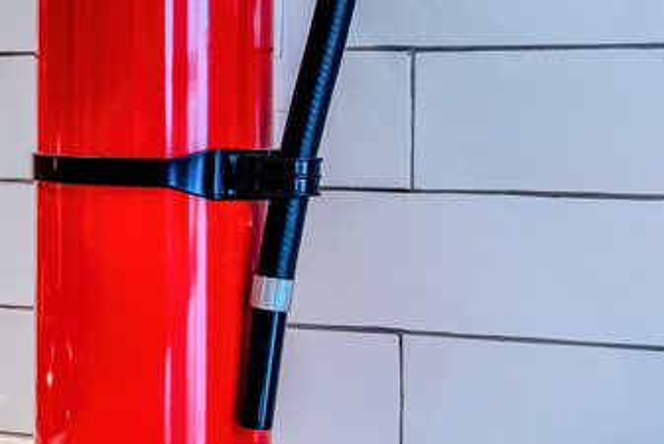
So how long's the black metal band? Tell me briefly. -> Roughly 128 mm at its longest.
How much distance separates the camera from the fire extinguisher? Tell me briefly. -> Maybe 894 mm.
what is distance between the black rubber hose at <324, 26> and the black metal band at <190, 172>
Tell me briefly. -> About 92 mm apart.
